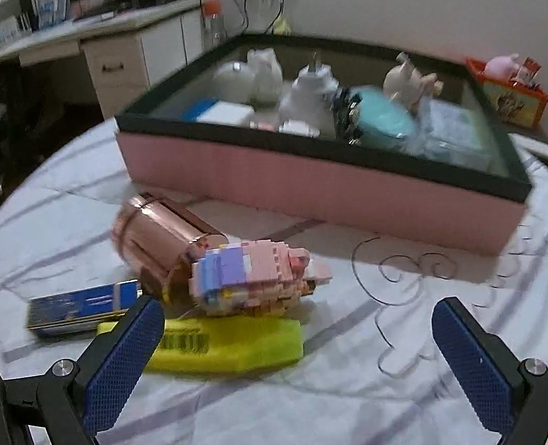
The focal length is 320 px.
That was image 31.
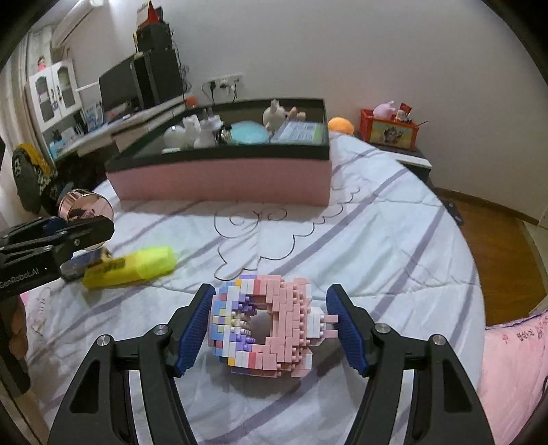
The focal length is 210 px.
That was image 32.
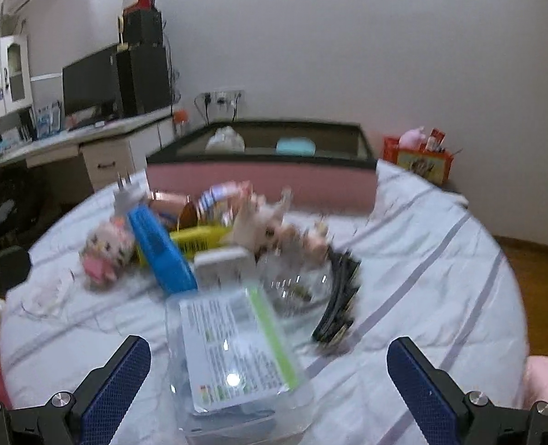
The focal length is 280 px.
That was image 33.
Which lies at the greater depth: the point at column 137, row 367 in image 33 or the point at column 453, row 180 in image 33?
As for the point at column 137, row 367 in image 33 and the point at column 453, row 180 in image 33, the farther away is the point at column 453, row 180 in image 33.

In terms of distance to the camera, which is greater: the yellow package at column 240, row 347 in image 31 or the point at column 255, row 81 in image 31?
Of the yellow package at column 240, row 347 in image 31 and the point at column 255, row 81 in image 31, the more remote from the camera is the point at column 255, row 81 in image 31.

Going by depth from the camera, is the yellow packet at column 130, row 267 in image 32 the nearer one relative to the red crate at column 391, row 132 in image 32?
Yes

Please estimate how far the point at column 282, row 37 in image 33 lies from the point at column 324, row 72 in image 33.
A straight line from the point at column 282, row 37 in image 33 to the point at column 324, row 72 in image 33 would be 278 mm long.

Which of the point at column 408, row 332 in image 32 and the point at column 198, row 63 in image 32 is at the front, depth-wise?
Checking the point at column 408, row 332 in image 32 against the point at column 198, row 63 in image 32, the one with less depth is the point at column 408, row 332 in image 32.

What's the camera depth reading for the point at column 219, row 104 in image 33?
Relative to the camera, the point at column 219, row 104 in image 33 sits at a depth of 1407 mm.

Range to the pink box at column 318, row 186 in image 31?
From where the picture was taken, the pink box at column 318, row 186 in image 31 is about 182 mm away.

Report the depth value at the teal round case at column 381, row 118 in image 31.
The range from the camera to the teal round case at column 381, row 118 in image 31 is 222 mm.

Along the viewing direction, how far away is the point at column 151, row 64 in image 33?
The point at column 151, row 64 in image 33 has a depth from the camera of 1154 mm.

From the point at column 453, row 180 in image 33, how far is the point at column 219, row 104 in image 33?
Measured in 3D, the distance from the point at column 453, row 180 in image 33 to the point at column 219, row 104 in image 33 is 1347 mm.

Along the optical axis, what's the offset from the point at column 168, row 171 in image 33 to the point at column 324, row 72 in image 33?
The depth of the point at column 324, row 72 in image 33 minus the depth of the point at column 168, row 171 in image 33 comes out to 930 mm.

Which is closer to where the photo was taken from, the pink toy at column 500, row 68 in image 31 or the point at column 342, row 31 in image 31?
Measured from the camera, the closer of the pink toy at column 500, row 68 in image 31 and the point at column 342, row 31 in image 31 is the pink toy at column 500, row 68 in image 31.

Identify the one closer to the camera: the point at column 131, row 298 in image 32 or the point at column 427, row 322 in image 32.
The nearer to the camera, of the point at column 131, row 298 in image 32 and the point at column 427, row 322 in image 32, is the point at column 427, row 322 in image 32.

